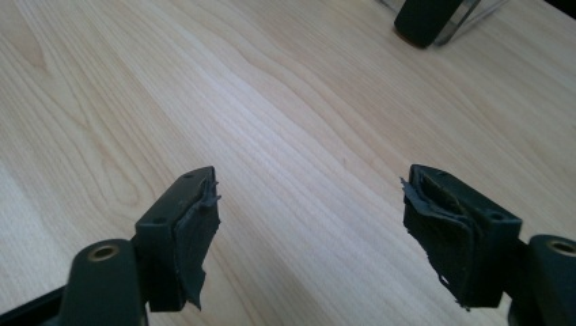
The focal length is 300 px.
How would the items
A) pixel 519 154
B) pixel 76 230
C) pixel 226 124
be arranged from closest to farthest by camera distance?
pixel 76 230 → pixel 226 124 → pixel 519 154

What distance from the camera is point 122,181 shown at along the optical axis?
147 millimetres

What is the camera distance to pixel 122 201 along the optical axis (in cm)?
14.2

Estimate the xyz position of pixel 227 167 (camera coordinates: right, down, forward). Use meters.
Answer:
(-0.033, 0.003, 0.162)

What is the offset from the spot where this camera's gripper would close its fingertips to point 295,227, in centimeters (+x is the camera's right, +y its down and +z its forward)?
(-0.5, 2.7, 4.1)

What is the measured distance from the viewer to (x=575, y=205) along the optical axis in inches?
7.71

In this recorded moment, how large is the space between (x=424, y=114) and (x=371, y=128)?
4.8cm

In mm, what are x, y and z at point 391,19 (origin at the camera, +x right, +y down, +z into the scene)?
(95, -130, 266)

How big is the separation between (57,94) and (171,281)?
0.154 metres

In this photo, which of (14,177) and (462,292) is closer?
(462,292)

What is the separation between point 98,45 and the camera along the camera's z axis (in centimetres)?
18.6

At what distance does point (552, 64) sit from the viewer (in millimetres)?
282

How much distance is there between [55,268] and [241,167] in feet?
0.304

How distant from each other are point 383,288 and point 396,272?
0.038 ft

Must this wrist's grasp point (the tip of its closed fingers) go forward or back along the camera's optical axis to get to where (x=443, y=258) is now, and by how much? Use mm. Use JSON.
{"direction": "back", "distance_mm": 33}

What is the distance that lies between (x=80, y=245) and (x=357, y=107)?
0.175 meters

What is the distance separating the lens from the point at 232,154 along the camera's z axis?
0.547 feet

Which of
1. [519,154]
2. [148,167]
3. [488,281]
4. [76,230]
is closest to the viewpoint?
[488,281]

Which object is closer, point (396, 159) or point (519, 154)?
point (396, 159)

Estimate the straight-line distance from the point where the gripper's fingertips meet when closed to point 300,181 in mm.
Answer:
55

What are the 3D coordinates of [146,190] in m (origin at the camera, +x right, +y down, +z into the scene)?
(-0.070, 0.014, 0.147)

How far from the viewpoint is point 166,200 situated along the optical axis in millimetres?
76

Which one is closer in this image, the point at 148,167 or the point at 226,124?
the point at 148,167

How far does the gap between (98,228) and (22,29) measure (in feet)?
0.471

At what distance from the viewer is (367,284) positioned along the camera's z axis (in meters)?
0.146

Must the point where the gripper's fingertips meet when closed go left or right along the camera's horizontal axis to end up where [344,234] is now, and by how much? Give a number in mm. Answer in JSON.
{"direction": "right", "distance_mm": 21}

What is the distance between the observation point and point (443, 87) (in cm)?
23.3
